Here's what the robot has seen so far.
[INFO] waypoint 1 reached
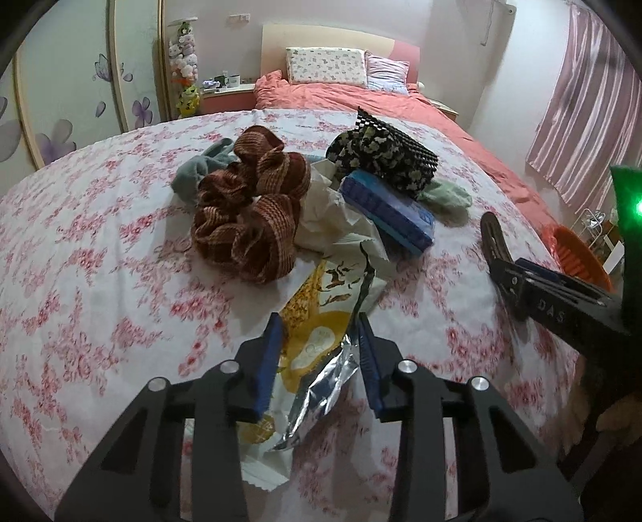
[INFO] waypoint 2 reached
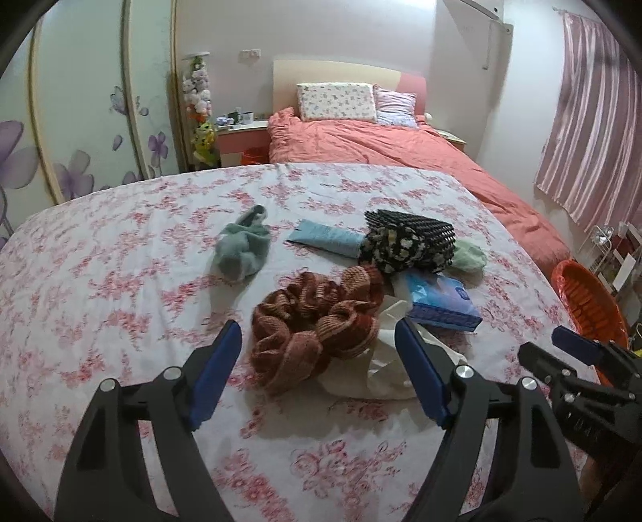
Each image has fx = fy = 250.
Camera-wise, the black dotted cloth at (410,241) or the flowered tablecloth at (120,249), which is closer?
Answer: the black dotted cloth
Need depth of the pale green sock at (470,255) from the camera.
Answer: 23.4 cm
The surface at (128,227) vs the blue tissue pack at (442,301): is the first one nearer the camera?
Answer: no
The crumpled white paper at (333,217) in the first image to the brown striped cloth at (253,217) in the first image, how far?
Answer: 4.7 cm
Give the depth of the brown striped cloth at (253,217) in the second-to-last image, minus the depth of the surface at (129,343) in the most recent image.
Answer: -2.5 cm
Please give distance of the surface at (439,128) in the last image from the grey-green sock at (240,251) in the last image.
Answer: 291.6 cm
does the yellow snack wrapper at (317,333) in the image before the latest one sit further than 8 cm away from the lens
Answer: yes
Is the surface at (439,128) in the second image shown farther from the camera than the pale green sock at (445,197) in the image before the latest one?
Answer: yes
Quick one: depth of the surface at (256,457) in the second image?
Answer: 11.2 cm
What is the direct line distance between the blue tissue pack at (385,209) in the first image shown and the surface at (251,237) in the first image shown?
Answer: 8.4 cm
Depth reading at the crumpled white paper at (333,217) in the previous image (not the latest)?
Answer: 14.6 cm
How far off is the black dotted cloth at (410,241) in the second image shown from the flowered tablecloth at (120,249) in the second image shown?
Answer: 32.0 cm
